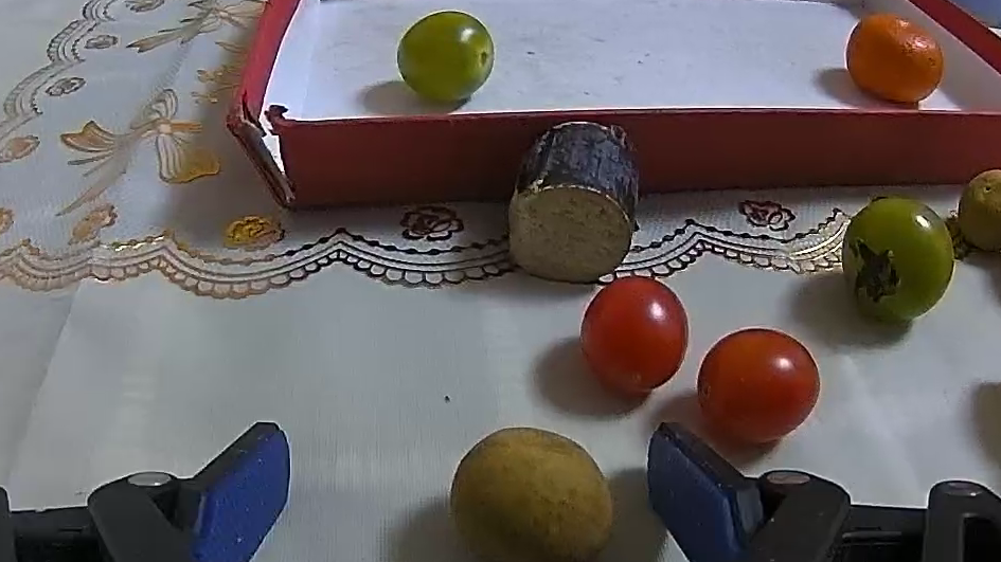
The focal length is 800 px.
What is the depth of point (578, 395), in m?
0.184
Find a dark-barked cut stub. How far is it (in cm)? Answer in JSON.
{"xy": [574, 217], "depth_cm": 20.4}
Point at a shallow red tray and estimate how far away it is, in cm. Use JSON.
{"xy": [675, 159], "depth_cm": 23.8}
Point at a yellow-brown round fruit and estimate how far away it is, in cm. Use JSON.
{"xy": [532, 513], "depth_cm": 13.3}
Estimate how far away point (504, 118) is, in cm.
21.9
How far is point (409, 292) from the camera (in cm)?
21.2
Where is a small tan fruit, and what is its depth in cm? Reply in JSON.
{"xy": [995, 209], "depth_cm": 22.2}
